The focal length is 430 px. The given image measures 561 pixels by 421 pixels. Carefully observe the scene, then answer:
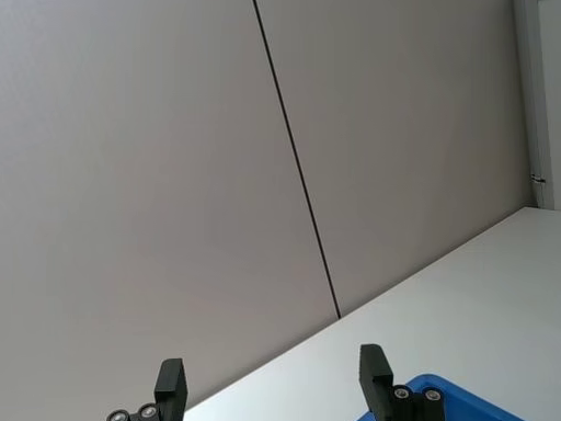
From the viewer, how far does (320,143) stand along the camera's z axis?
0.56m

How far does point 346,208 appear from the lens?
0.60 m

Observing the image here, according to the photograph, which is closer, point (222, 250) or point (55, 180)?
point (55, 180)

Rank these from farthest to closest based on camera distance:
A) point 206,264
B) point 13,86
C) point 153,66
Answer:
point 206,264 → point 153,66 → point 13,86

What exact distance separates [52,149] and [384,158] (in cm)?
42.1

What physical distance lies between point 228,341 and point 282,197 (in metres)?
0.19

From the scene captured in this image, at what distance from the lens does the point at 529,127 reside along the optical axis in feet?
2.37

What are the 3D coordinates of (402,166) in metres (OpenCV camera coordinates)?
(0.175, -0.064, 0.633)

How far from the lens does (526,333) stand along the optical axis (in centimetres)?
48.6

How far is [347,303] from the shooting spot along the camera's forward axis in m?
0.62

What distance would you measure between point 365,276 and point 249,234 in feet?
0.67

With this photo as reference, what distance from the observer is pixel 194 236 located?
0.49 meters

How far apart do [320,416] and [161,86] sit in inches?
15.12

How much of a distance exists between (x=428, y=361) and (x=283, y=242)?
0.711 feet

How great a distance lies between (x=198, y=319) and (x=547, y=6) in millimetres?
645

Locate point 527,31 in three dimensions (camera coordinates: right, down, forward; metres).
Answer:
(0.368, -0.267, 0.665)

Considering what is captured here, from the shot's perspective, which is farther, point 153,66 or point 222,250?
point 222,250

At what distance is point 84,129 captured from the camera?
0.42 meters

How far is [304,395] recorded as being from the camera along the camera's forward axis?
47.9cm

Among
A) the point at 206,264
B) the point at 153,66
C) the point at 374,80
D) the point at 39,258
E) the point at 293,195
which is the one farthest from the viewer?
the point at 374,80

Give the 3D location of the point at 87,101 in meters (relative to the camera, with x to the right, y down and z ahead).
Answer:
(-0.191, -0.108, 0.418)

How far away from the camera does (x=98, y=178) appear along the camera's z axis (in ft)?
1.41
